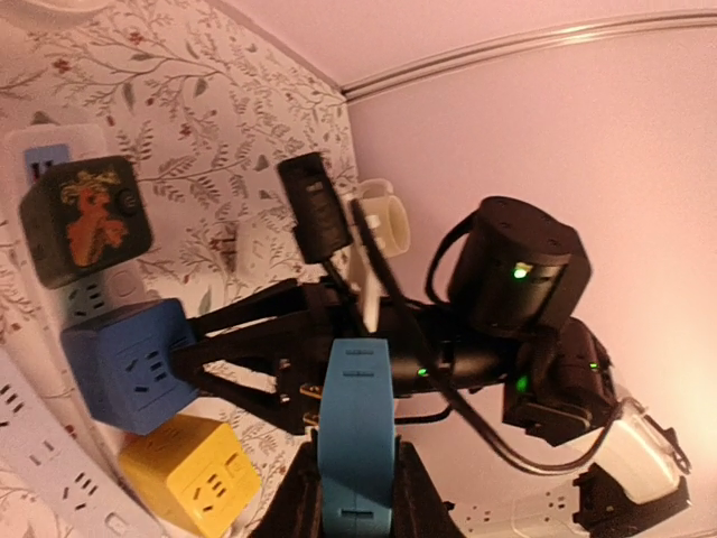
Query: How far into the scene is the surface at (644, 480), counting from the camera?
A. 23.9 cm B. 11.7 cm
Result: A
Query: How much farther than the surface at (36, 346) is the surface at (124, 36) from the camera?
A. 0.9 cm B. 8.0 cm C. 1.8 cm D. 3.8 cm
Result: B
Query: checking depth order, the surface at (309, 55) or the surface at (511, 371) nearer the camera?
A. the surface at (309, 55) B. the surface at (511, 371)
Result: B
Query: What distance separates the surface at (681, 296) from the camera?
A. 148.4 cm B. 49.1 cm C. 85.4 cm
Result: B
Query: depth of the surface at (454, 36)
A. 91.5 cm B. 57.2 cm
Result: B
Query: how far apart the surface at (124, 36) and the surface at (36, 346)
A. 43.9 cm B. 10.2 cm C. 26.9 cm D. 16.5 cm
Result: C
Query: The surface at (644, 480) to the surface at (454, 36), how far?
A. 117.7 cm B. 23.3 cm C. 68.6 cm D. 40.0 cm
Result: C
